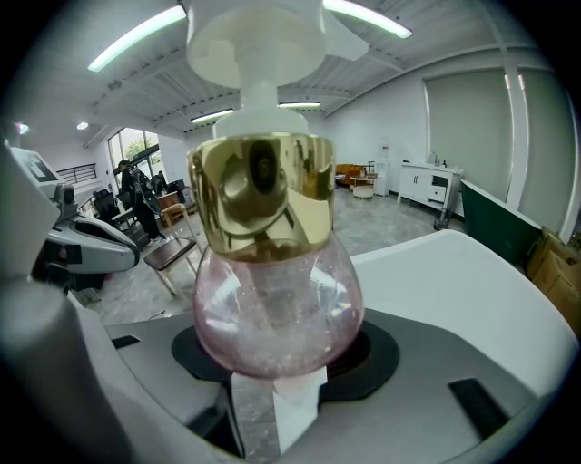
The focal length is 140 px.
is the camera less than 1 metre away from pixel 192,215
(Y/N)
N.
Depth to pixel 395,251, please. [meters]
Estimated at 0.31 metres.
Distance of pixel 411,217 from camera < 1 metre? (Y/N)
N.
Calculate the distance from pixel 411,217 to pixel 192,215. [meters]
Around 4.83 metres, point to point.
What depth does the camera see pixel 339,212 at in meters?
Around 2.14 metres.
